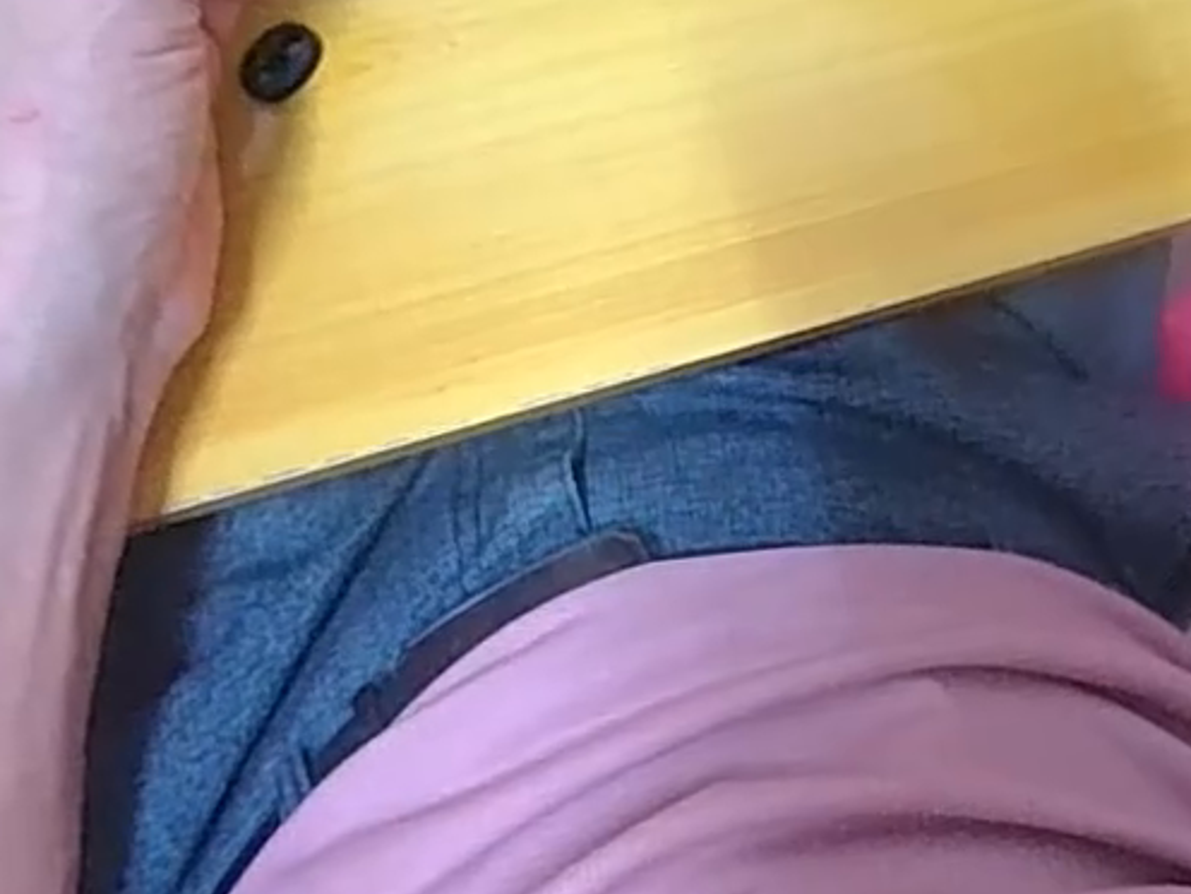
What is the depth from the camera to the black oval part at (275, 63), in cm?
35.0
